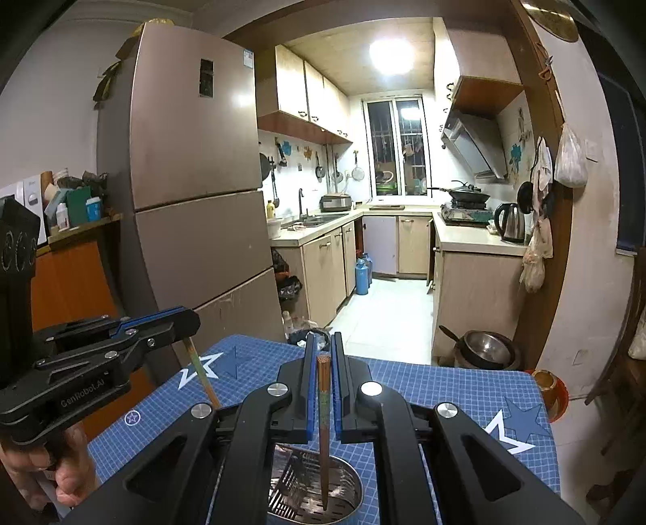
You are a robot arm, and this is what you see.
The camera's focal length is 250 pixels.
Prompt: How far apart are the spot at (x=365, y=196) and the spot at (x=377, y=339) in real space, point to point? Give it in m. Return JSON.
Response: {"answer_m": 1.9}

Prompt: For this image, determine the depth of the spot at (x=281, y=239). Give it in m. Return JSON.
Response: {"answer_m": 1.5}

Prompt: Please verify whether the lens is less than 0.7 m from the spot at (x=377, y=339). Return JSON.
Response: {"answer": false}

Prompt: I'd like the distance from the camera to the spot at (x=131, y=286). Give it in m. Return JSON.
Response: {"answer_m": 0.7}

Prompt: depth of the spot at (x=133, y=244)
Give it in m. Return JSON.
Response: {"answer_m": 0.6}

